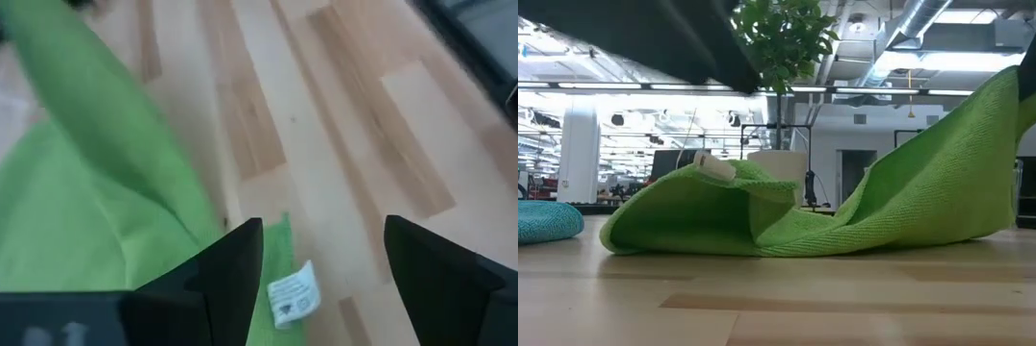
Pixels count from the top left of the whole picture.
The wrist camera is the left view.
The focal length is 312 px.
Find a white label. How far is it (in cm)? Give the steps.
Location: (292, 294)
Edge pixels: (271, 310), (317, 282)
Apparent size = sqrt((317 - 271)^2 + (310 - 282)^2) = 54 px
Physical size ≈ 2.3 cm
Depth = focal length * physical size / apparent size = 312 * 2.3 / 54 = 13.3 cm
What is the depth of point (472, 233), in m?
0.17
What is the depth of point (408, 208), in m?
0.19
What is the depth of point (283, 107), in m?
0.24
